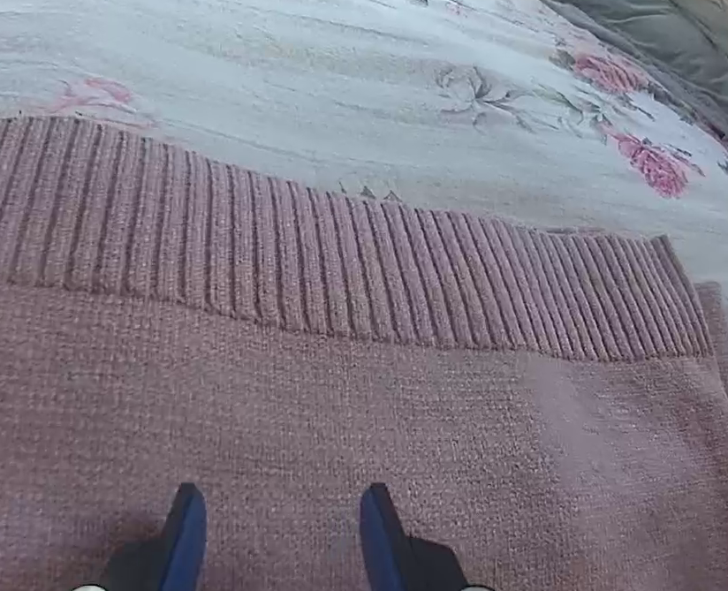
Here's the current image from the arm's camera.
camera-to-pink sweater seen at (192, 407) distance ... 148 millimeters
deeper object, the bed seen at (147, 18) vs pixel (657, 510) ... the bed seen at (147, 18)
pixel (72, 483) vs pixel (686, 443) nearer ... pixel (72, 483)
farther from camera (pixel (726, 352) vs pixel (395, 25)) ... pixel (395, 25)
the bed seen at (147, 18) → the pink sweater seen at (192, 407) length ... 266 millimeters
pixel (288, 76) depth value ... 315 millimeters
